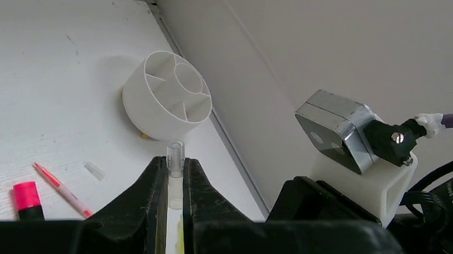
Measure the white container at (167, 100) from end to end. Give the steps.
True span ≈ 14.6 cm
Endpoints: (137, 127), (195, 69)
Apparent span = √((195 - 137)² + (127 - 69)²) = 82 px
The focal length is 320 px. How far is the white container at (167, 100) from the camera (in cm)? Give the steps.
Depth = focal length · true span / apparent span = 320 · 14.6 / 82 = 57.0 cm
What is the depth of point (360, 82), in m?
0.626
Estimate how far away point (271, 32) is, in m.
0.717
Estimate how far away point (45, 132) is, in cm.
46.4
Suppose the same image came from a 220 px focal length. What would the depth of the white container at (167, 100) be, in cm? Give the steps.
Depth = focal length · true span / apparent span = 220 · 14.6 / 82 = 39.2 cm
